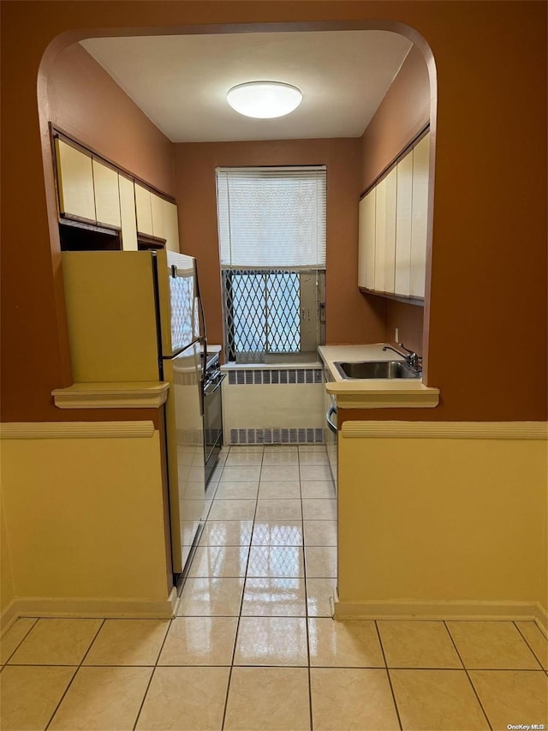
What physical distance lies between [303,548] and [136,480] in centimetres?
111

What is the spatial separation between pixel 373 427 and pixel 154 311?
3.50 ft

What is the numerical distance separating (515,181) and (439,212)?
300mm

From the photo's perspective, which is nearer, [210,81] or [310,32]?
[310,32]

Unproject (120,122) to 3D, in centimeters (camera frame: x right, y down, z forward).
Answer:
(-95, -150, 294)

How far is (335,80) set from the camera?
2.90 m

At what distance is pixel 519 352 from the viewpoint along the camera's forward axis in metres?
1.93

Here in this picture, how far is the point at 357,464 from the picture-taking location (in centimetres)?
204

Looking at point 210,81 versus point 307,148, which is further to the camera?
point 307,148

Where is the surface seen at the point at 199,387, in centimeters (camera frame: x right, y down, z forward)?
(-44, 13, 281)

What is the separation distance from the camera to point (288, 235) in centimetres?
421

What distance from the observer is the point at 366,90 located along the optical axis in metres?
3.06

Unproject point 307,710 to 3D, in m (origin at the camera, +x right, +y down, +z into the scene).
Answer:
(0.12, 1.21, 1.67)

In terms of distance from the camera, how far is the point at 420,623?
2082 mm

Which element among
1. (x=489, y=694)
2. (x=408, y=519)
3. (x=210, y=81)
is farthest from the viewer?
(x=210, y=81)

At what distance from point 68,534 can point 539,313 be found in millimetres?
2212

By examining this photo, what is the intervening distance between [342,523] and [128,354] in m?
1.19

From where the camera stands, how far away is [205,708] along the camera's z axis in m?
1.69

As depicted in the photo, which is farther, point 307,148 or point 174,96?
point 307,148

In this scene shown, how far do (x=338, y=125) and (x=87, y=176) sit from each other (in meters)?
2.19

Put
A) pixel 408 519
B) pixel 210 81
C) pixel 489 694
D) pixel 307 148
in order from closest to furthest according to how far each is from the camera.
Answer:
pixel 489 694, pixel 408 519, pixel 210 81, pixel 307 148

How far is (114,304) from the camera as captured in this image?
6.78 ft

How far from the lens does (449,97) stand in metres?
1.80
